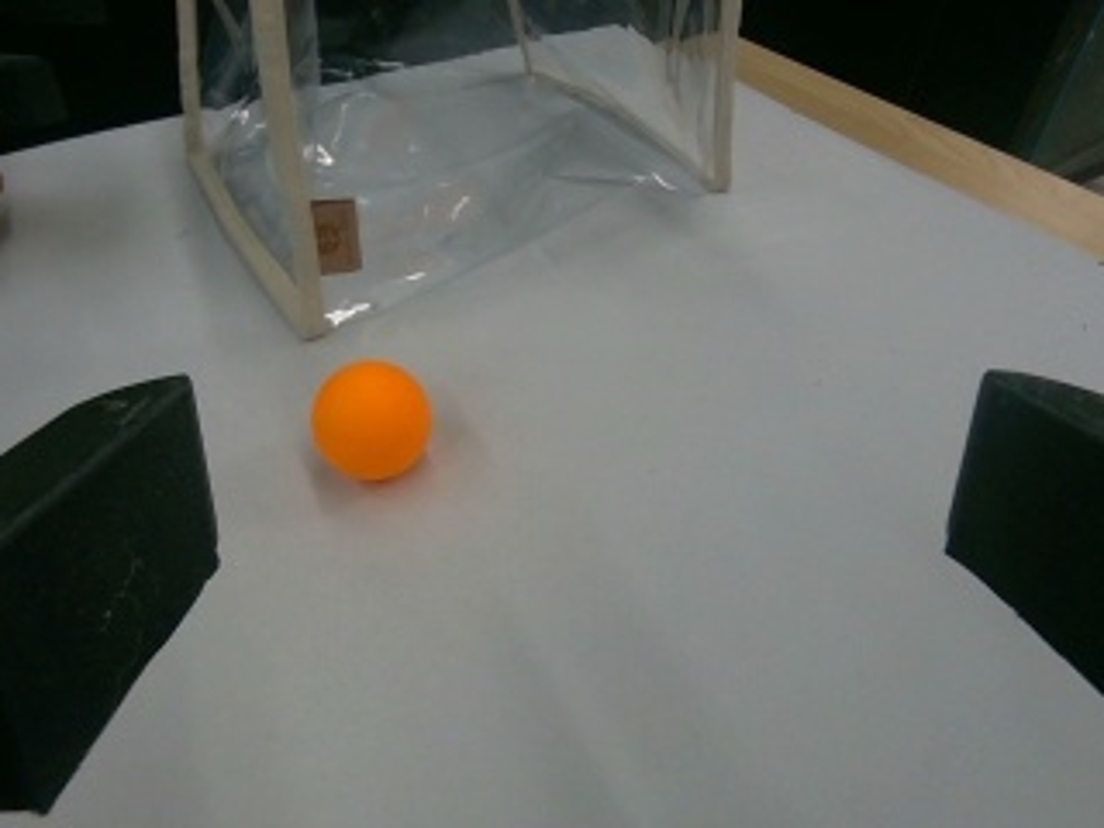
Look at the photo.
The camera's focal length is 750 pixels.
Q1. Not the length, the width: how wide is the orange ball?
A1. 3.8cm

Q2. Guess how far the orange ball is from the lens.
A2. 24.1cm

